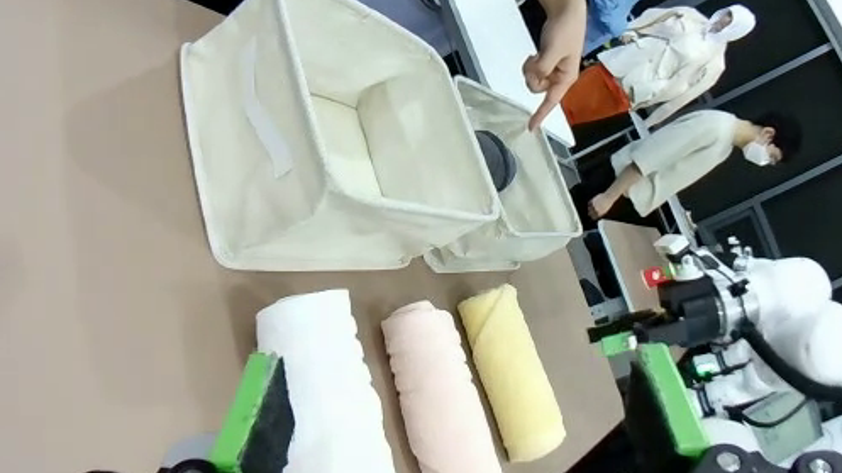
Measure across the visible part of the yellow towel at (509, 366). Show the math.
Actual size ≈ 20.7 cm
Edges: (483, 294), (542, 455)
Apparent size = √((542 - 483)² + (455 - 294)²) = 171 px
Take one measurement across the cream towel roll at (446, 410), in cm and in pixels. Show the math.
Actual size ≈ 7.6 cm
Edges: (405, 424), (480, 399)
Apparent size = √((480 - 405)² + (424 - 399)²) = 79 px
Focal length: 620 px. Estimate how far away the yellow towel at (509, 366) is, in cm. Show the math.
Distance from the camera = focal length · actual size / apparent size = 620 · 20.7 / 171 = 75.1 cm
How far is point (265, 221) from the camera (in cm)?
45.1
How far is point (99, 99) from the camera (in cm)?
41.9
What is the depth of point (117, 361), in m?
0.349
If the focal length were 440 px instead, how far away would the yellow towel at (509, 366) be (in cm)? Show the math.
Distance from the camera = focal length · actual size / apparent size = 440 · 20.7 / 171 = 53.3 cm
